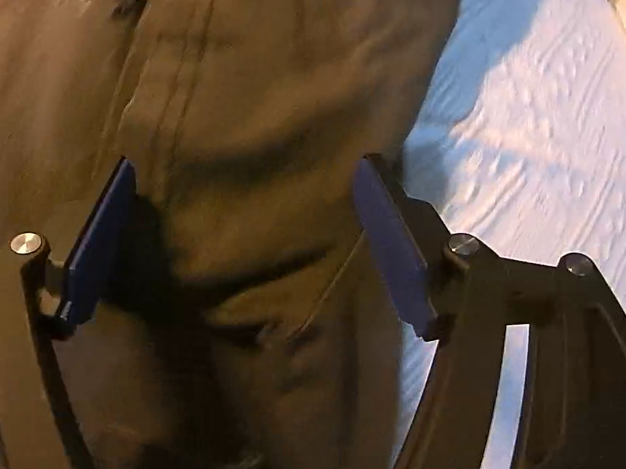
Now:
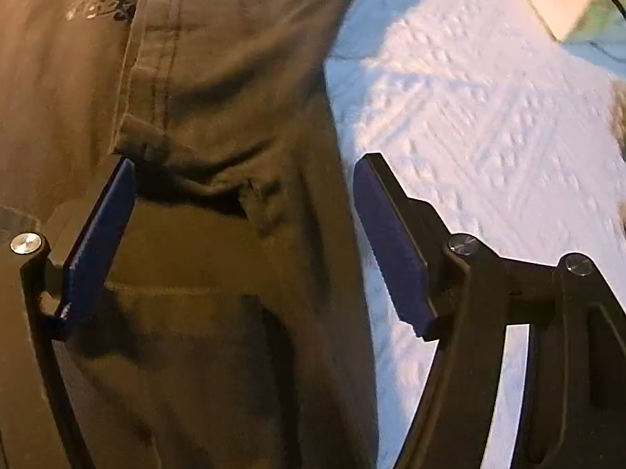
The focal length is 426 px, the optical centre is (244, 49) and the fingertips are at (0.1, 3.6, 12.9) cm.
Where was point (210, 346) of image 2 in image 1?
out of view
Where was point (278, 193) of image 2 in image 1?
[313, 343]
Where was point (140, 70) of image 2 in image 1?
[141, 102]
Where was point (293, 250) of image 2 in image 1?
[317, 418]
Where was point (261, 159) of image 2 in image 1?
[300, 278]
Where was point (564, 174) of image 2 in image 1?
out of view
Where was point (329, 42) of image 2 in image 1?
[418, 91]
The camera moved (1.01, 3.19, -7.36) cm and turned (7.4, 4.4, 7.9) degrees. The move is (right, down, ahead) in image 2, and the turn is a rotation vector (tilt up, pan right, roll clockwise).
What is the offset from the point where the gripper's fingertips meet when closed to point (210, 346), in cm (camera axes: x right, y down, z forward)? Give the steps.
Same point in image 1: out of view, so can't triangulate
Estimated depth ~ 11.8 cm
Right of the camera ~ -1.1 cm
Down from the camera ~ 10.1 cm
From the fingertips = (right, down, depth) - fingertips = (-1.1, 10.1, 11.8) - (0.1, 3.6, 12.9) = (-1.2, 6.5, -1.1) cm
If I closed now, would that point be between the fingertips? no
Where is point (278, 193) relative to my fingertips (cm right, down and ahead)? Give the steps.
Same point in image 1: (313, 343)
Lens distortion: too large to triangulate
Estimated depth ~ 16.0 cm
Right of the camera ~ 1.4 cm
Down from the camera ~ 5.7 cm
From the fingertips = (right, down, depth) - fingertips = (1.4, 5.7, 16.0) - (0.1, 3.6, 12.9) = (1.3, 2.1, 3.1) cm
If I closed now, would that point be between the fingertips? no
